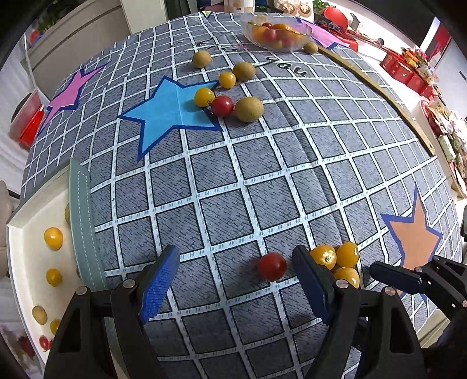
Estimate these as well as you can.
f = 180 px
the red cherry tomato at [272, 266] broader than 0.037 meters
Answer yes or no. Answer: No.
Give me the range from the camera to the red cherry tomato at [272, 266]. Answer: 11.1 centimeters.
